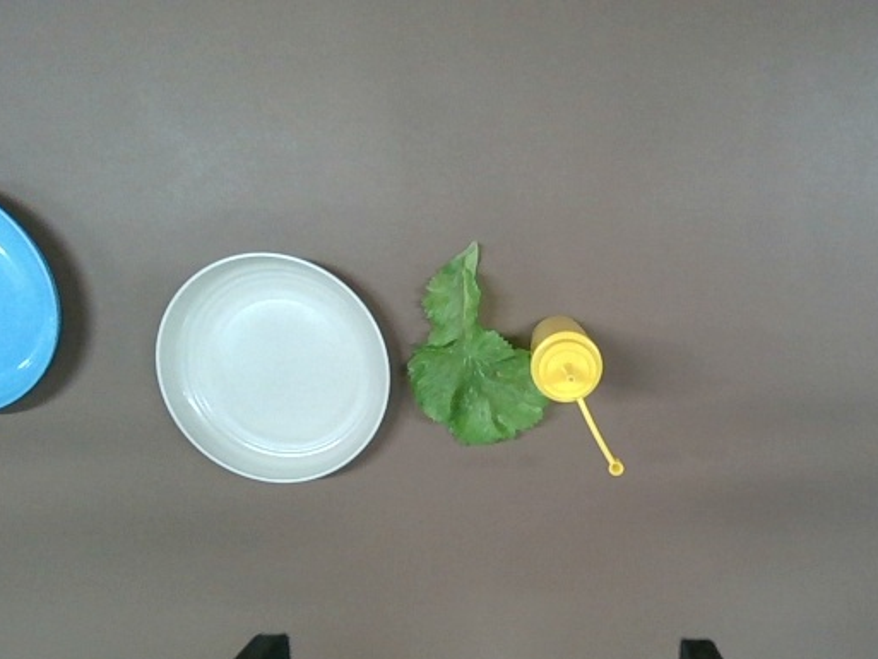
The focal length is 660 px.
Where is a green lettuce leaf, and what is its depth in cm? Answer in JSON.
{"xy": [471, 380], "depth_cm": 56.9}
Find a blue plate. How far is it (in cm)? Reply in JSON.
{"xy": [19, 286], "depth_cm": 55.8}
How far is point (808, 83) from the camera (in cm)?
52.5
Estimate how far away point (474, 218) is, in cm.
55.2
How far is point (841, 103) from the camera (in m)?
0.53
